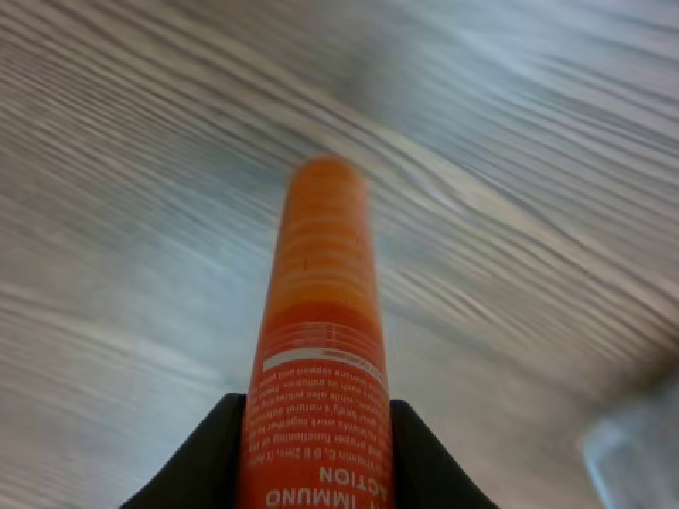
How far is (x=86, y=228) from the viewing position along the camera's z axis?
0.21m

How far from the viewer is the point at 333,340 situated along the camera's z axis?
87mm

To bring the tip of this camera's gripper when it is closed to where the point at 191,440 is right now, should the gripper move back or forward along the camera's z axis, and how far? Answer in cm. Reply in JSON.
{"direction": "back", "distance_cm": 2.4}

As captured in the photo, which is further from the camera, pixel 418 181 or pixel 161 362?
pixel 161 362

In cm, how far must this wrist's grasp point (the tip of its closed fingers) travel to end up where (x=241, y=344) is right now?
15.8

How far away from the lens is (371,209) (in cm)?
20.6

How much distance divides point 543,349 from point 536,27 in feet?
0.51

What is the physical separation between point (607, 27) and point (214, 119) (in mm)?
152

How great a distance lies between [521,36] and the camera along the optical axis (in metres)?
0.17

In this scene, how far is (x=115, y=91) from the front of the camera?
18.2 centimetres

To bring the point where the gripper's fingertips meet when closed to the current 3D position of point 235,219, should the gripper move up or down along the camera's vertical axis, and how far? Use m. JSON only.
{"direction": "up", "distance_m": 0.050}

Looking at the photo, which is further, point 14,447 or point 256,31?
point 14,447

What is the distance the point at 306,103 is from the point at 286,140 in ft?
0.06

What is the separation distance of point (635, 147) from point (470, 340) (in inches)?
4.47

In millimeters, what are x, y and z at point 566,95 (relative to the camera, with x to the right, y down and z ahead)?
(88, -62, 182)

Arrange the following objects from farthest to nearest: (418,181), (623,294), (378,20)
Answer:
(623,294) > (418,181) > (378,20)

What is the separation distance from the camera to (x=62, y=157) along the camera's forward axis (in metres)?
0.20

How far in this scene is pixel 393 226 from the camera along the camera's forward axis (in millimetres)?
210

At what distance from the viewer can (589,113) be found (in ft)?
0.61

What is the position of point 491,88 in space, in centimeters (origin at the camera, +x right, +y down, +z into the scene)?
(5.9, -6.4, 18.1)

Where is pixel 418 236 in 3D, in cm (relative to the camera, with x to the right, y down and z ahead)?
(3.5, -0.8, 21.3)

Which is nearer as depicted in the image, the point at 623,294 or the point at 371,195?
the point at 371,195

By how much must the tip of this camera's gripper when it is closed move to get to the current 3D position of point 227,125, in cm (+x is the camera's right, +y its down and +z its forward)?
(-4.1, -8.8, 9.4)

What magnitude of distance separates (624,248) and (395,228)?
0.10 m

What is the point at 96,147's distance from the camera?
0.19m

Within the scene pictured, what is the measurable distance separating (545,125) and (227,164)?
132mm

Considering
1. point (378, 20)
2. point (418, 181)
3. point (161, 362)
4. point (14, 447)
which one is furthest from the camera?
point (14, 447)
